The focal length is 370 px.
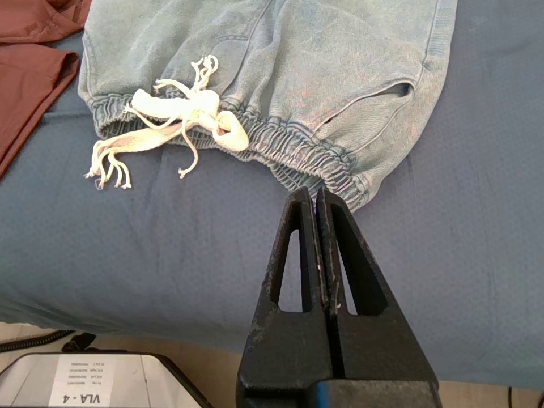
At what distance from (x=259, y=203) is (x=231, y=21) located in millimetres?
231

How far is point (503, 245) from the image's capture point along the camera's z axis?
331mm

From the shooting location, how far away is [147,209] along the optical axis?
1.219 feet

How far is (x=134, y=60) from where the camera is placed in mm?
417

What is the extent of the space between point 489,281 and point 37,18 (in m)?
0.614

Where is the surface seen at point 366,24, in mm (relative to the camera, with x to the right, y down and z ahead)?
(108, -206, 414)

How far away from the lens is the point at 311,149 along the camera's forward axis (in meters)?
0.339

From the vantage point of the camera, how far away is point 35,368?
0.612 meters

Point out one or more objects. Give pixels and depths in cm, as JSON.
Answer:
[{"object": "denim waistband", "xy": [308, 158], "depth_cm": 33.7}]

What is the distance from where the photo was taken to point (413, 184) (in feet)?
1.165

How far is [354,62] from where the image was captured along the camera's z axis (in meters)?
0.392

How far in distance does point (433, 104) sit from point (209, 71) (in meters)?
0.241

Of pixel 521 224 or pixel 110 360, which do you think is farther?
pixel 110 360

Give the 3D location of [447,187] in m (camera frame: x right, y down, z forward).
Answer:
(0.173, -0.016, 0.352)

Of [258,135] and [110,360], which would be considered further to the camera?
[110,360]

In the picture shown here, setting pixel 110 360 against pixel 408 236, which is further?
pixel 110 360

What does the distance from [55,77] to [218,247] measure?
29.2cm

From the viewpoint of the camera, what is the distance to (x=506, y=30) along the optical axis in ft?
1.386
